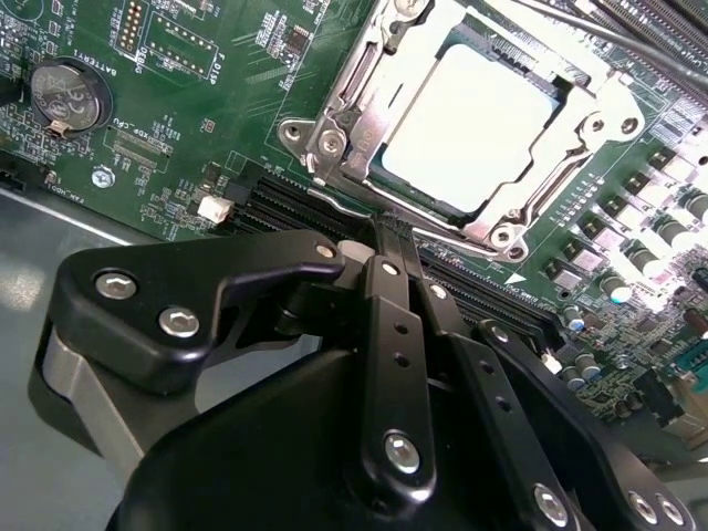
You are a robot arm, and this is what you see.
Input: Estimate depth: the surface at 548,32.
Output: 12.4 cm
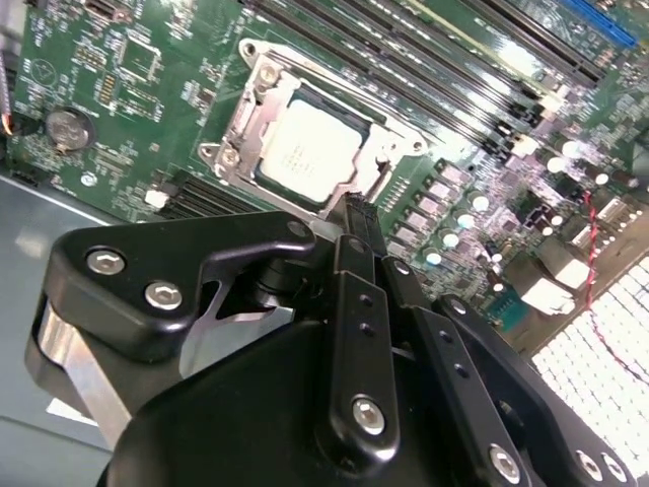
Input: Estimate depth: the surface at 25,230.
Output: 19.6 cm
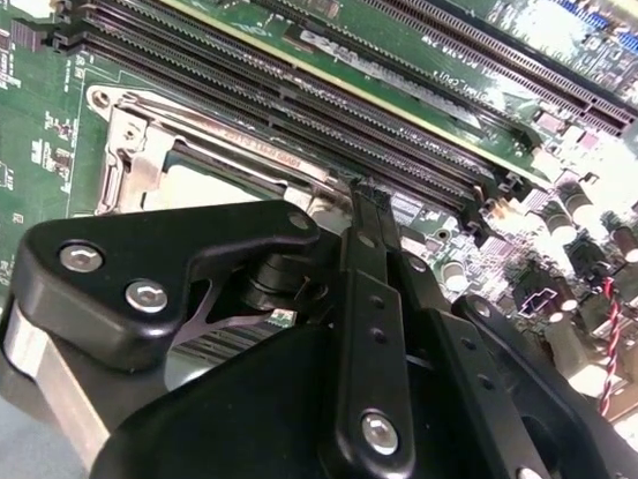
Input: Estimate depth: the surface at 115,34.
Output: 13.4 cm
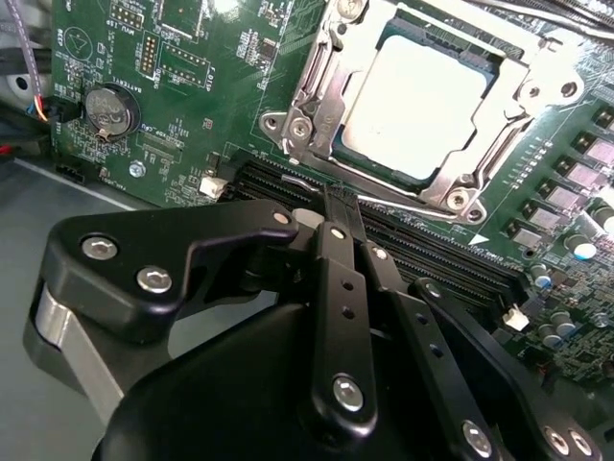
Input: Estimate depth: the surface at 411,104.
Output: 13.5 cm
